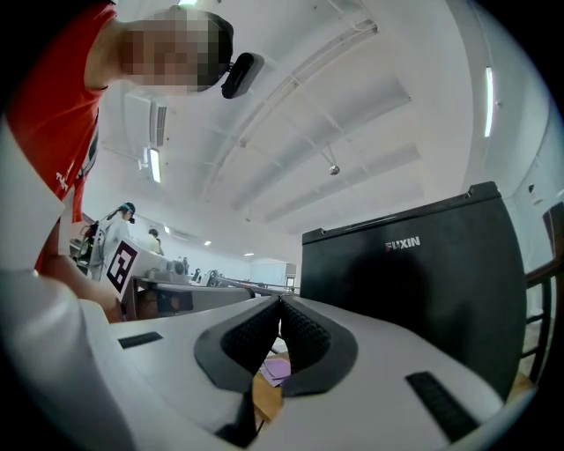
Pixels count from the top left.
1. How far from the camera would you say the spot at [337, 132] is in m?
~2.12 metres
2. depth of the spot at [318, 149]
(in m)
~1.95 metres
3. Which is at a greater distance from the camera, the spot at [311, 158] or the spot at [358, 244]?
the spot at [311, 158]
